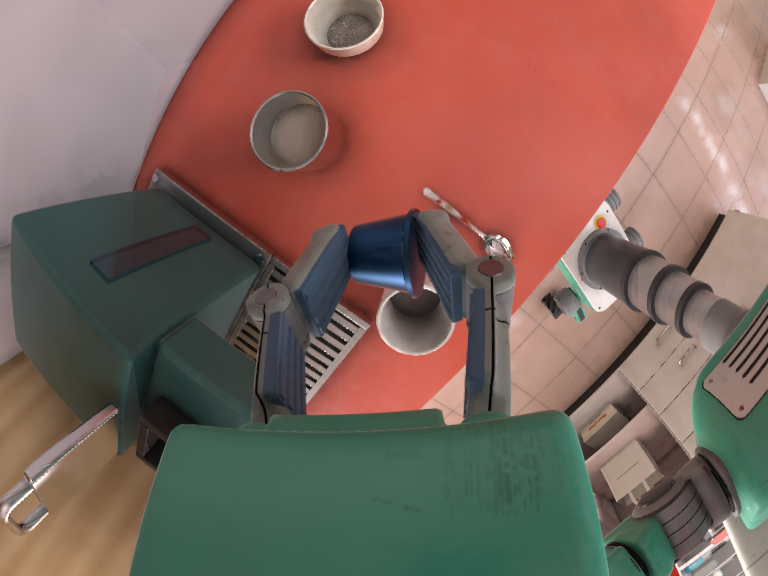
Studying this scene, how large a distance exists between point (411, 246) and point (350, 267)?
27 millimetres

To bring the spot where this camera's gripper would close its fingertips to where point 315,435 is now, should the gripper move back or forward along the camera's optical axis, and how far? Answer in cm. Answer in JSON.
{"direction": "back", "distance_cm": 8.1}

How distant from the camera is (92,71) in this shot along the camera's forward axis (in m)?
0.193

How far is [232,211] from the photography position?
399 mm

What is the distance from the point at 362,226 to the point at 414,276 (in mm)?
30

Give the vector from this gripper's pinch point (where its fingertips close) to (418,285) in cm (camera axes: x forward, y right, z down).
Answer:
(0.9, 1.5, 1.2)

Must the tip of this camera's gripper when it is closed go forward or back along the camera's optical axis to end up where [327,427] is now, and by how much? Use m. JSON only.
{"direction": "back", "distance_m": 0.076}

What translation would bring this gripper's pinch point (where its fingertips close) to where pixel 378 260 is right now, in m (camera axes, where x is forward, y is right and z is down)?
(-0.002, -0.002, 0.003)

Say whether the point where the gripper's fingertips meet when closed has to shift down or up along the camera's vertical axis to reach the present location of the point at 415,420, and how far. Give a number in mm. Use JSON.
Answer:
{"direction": "down", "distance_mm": 35}

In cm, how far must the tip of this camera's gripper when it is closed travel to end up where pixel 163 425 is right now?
22.5

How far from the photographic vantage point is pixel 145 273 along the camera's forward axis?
24.5cm

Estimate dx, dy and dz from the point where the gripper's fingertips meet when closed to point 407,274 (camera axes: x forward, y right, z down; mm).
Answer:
(-6, 9, 8)

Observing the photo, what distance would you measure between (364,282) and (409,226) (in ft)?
0.108

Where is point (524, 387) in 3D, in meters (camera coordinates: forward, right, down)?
(1.461, 0.702, 0.497)

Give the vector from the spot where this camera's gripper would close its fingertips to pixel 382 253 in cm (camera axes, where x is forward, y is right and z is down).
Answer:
(-0.3, 0.0, 0.0)

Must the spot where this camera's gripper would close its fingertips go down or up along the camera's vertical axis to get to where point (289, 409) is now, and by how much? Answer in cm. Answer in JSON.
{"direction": "down", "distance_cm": 4.4}

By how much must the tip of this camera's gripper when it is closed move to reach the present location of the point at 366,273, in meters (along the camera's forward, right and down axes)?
(0.004, -0.007, 0.007)

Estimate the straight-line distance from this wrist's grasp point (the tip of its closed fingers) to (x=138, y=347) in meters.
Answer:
0.199

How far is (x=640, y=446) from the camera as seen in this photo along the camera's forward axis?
1002 millimetres

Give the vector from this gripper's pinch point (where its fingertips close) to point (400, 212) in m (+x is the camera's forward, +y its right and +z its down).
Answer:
(0.257, 0.020, -0.078)
